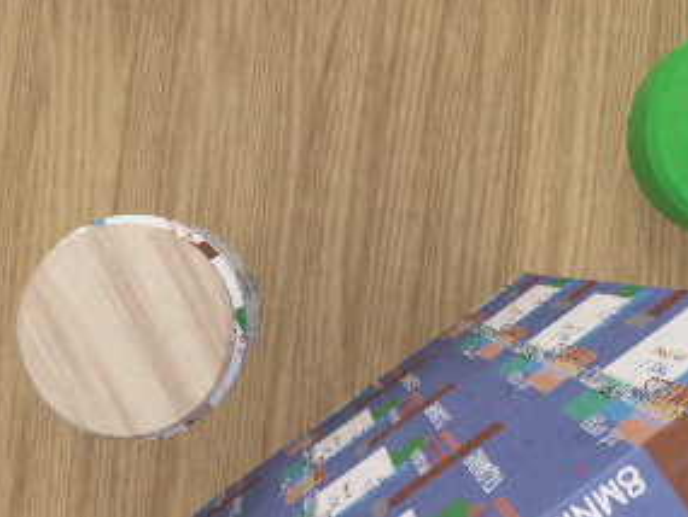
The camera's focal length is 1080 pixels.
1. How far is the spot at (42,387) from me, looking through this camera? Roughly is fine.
35 cm
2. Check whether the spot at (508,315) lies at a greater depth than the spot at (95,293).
yes
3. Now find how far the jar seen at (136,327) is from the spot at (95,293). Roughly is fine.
2 cm
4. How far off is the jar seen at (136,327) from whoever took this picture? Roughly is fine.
35 cm
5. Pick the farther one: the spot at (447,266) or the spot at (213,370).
the spot at (447,266)
